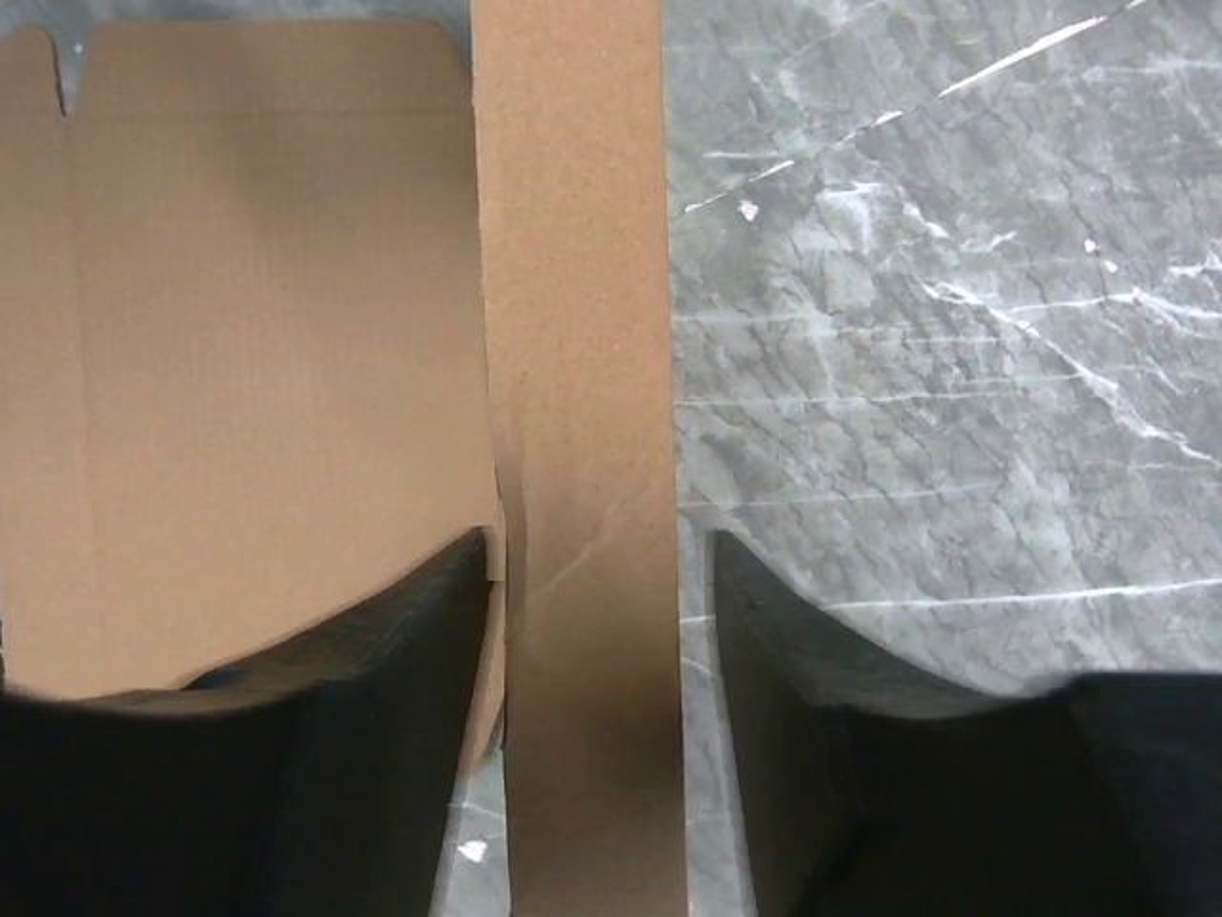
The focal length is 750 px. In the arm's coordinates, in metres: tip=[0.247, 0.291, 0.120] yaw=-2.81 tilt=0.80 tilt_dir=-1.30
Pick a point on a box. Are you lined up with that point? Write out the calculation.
Box: pixel (273, 381)
Where the gripper would land if lowered straight down: (598, 547)
Error right in the image: about -0.104 m
Error up in the image: about 0.035 m
Image right, in the arm's axes = (cos(yaw), sin(yaw)) = (cos(-2.81), sin(-2.81)) = (-0.946, -0.326)
Image up, in the arm's axes = (-sin(yaw), cos(yaw)) = (0.326, -0.946)
Move = error right * image right + error up * image up = -0.104 * (-0.946, -0.326) + 0.035 * (0.326, -0.946) = (0.110, 0.001) m
Goal = tip + move = (0.247, 0.291) + (0.110, 0.001) = (0.357, 0.292) m
Length of the move = sqrt(0.110^2 + 0.001^2) = 0.110 m
Lined up (within 0.02 m)? 0.110 >= 0.02, so no
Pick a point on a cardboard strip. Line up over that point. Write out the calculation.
Cardboard strip: pixel (566, 67)
Where the gripper would land if lowered straight down: (598, 547)
Error right in the image: about -0.005 m
Error up in the image: about 0.079 m
Image right, in the arm's axes = (cos(yaw), sin(yaw)) = (cos(-2.81), sin(-2.81)) = (-0.946, -0.326)
Image up, in the arm's axes = (-sin(yaw), cos(yaw)) = (0.326, -0.946)
Move = error right * image right + error up * image up = -0.005 * (-0.946, -0.326) + 0.079 * (0.326, -0.946) = (0.030, -0.073) m
Goal = tip + move = (0.247, 0.291) + (0.030, -0.073) = (0.277, 0.218) m
Length of the move = sqrt(0.030^2 + (-0.073)^2) = 0.079 m
Lined up before the move (within 0.02 m)? 0.079 >= 0.02, so no
